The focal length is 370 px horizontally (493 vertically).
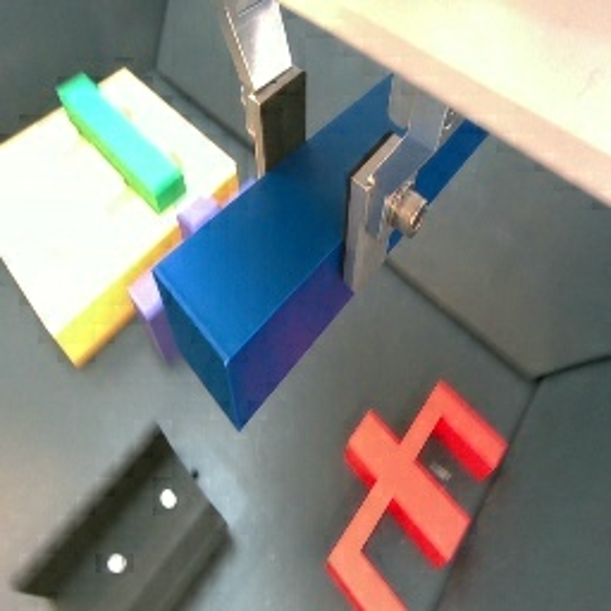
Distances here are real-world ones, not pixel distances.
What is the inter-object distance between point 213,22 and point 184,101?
0.098 metres

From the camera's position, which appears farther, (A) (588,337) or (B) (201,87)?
(B) (201,87)

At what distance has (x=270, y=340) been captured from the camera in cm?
11.5

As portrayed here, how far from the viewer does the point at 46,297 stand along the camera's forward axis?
34.9cm

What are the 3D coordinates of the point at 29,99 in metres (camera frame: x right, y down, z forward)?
(-0.366, -0.211, 0.502)

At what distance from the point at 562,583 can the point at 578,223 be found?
23.2 centimetres

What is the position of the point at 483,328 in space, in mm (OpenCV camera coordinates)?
(194, 18, 390)

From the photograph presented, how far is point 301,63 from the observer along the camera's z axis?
0.472 meters

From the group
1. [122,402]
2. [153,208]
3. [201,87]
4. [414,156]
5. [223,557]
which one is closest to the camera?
[414,156]

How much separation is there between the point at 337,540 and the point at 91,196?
0.368 m

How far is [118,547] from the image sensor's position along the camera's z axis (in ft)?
0.988

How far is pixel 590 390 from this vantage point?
1.085 ft

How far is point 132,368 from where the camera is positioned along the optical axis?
379mm

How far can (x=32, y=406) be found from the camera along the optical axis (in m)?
0.359

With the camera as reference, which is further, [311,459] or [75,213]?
[75,213]

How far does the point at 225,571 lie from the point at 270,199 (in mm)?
258

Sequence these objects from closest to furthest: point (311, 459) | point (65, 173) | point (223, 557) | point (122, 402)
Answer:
point (223, 557) < point (311, 459) < point (122, 402) < point (65, 173)

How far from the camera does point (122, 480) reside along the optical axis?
0.962 ft

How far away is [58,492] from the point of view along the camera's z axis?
12.80 inches

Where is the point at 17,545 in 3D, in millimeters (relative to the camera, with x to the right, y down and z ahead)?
(-233, 150, 307)

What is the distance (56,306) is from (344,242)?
32.6 centimetres

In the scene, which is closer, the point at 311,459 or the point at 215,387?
the point at 215,387

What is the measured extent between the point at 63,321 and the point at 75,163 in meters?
0.171
